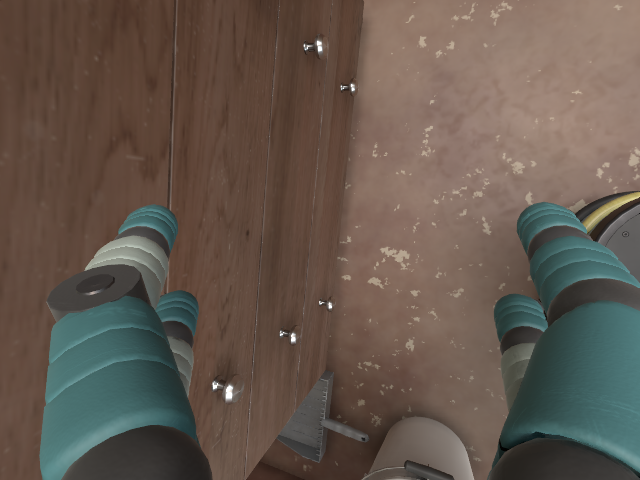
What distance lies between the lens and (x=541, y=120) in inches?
28.27

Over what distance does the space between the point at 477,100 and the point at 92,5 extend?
2.459 ft

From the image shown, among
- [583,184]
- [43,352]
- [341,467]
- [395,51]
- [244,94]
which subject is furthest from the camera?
[341,467]

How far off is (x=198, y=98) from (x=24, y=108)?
14.8cm

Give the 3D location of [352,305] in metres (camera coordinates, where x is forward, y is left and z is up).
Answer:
(0.906, -0.087, -0.175)

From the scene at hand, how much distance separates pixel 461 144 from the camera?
0.776 metres

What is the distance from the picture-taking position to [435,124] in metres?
0.791

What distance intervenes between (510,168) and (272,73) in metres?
0.576

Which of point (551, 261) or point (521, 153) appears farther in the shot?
point (521, 153)

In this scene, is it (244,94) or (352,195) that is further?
(352,195)

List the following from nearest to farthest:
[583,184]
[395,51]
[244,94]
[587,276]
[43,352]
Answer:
1. [587,276]
2. [43,352]
3. [244,94]
4. [583,184]
5. [395,51]

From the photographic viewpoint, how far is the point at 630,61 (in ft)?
2.161

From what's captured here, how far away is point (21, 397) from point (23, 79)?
19.0cm

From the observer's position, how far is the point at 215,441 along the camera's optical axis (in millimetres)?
428

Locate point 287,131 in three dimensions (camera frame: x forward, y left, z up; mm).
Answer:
(494, 47, 158)

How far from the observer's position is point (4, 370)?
0.657ft

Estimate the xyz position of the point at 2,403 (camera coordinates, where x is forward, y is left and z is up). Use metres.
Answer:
(0.202, 0.189, -0.097)

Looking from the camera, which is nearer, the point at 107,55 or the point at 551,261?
the point at 551,261

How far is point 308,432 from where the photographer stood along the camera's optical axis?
0.987 metres

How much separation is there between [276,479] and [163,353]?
117.1 cm

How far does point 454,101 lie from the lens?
0.772 metres

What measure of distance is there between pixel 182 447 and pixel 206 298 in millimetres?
345

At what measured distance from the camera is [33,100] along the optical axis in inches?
7.69
